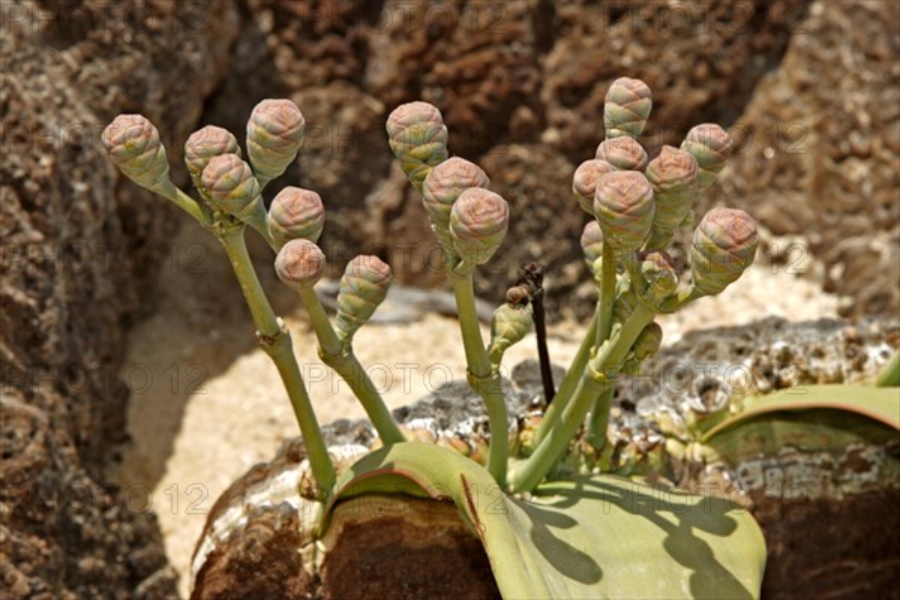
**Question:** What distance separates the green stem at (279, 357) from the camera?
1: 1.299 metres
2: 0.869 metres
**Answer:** 2

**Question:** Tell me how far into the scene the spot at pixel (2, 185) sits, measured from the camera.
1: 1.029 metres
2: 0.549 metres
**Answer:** 1

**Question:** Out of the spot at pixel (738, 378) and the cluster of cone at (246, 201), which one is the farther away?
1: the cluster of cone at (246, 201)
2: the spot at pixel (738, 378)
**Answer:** 2

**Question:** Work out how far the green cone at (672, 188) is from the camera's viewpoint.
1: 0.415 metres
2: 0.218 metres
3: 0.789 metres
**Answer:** 3

